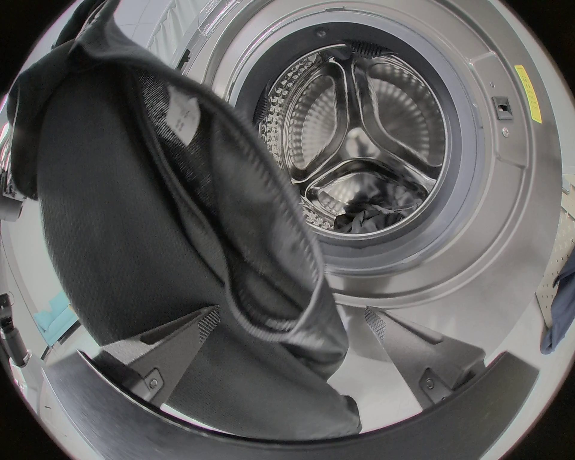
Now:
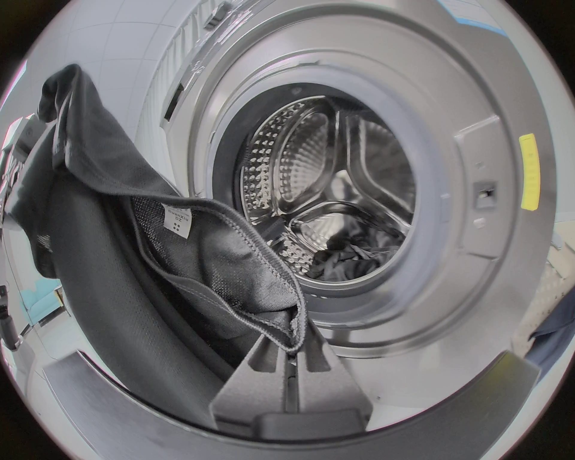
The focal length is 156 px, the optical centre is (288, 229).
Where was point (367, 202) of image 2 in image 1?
[385, 157]
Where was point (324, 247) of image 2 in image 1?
[343, 212]
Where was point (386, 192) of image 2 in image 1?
[403, 144]
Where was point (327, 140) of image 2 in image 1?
[336, 99]
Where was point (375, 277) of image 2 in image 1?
[416, 214]
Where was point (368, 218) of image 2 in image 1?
[387, 173]
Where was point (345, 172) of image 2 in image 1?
[359, 129]
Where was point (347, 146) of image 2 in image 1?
[358, 102]
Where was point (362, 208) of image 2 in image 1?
[381, 163]
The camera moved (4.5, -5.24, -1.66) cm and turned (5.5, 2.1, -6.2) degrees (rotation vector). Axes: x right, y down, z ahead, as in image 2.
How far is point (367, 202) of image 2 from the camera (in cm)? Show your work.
In image 1: (385, 157)
Lens distortion: too large to triangulate
Estimated depth ≈ 37.4 cm
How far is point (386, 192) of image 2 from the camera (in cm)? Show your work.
In image 1: (403, 144)
Lens distortion: too large to triangulate
Estimated depth ≈ 34.2 cm
